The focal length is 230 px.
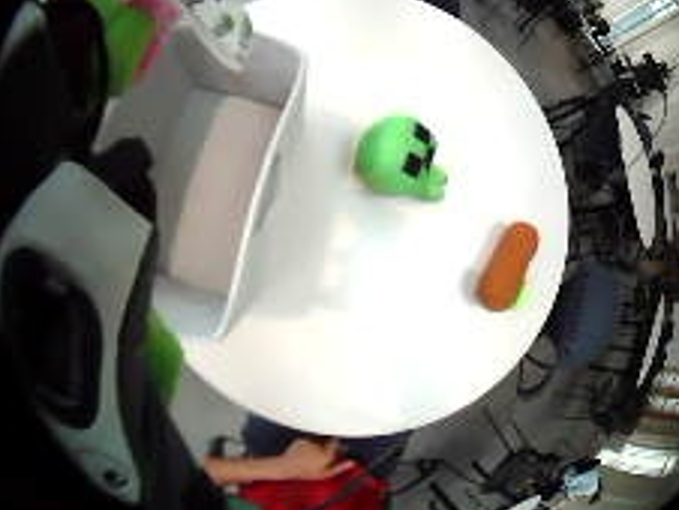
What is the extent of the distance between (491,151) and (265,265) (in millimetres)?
513

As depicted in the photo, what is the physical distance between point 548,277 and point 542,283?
0.03 meters

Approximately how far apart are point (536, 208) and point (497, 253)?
0.20 m

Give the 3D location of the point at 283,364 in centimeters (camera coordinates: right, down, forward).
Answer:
(-10.2, 19.4, 38.6)

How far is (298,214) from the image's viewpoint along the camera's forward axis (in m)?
0.38

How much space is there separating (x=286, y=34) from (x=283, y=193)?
32.4 cm

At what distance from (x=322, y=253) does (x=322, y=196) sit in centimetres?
9.6

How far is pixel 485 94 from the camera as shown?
36.8 cm

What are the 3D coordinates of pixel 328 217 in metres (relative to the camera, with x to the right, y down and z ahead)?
(-0.019, -0.062, 0.379)

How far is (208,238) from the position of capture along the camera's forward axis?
36.9 cm

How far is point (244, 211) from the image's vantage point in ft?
1.21

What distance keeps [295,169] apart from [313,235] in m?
0.12

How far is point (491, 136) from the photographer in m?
0.39

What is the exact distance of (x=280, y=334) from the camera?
1.263 feet

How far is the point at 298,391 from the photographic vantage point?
389 millimetres

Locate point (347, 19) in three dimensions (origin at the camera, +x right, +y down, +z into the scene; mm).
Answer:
(-9, -478, 312)

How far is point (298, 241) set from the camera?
0.38 metres

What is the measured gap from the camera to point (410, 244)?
400 millimetres
